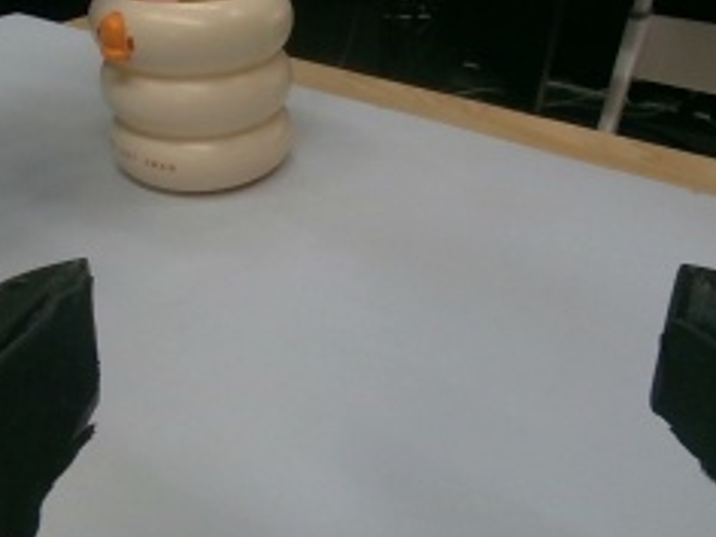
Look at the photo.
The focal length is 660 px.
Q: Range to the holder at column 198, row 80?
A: It's roughly 31.1 cm from the lens.
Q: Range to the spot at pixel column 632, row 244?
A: It's roughly 33.1 cm from the lens.
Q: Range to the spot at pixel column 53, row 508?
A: It's roughly 19.6 cm from the lens.
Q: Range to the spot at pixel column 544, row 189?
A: It's roughly 37.2 cm from the lens.
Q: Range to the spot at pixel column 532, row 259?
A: It's roughly 31.7 cm from the lens.
